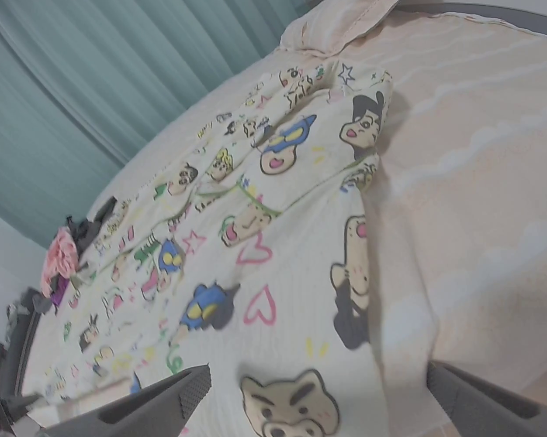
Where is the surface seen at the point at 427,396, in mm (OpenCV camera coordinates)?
(62, 72, 60)

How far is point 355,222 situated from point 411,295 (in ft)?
0.148

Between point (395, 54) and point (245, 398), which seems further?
point (395, 54)

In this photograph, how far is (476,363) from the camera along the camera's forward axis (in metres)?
0.058

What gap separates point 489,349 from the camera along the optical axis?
57mm

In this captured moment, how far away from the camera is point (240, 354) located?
0.340ft

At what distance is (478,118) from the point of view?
0.126 m

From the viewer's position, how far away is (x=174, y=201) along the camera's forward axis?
11.29 inches

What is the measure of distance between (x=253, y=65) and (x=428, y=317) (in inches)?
51.33

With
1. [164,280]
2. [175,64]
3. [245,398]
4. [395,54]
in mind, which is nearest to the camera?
[245,398]

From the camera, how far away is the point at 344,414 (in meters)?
0.069

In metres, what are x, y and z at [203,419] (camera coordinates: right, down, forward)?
(-0.044, 0.109, 0.095)

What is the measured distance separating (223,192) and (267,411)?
173 mm

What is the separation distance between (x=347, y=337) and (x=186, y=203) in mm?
237

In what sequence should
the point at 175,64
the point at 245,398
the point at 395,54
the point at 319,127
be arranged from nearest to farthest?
the point at 245,398
the point at 319,127
the point at 395,54
the point at 175,64

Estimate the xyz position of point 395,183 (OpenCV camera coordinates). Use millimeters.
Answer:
(76, -25, 132)

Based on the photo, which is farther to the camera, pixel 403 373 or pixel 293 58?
pixel 293 58

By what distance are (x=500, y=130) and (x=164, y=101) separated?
177.9 centimetres

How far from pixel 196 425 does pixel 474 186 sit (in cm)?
21.3

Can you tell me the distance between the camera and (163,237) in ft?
0.802

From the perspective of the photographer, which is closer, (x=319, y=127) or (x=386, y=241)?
(x=386, y=241)

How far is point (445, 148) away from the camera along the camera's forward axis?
0.127m

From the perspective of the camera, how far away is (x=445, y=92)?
6.52 inches
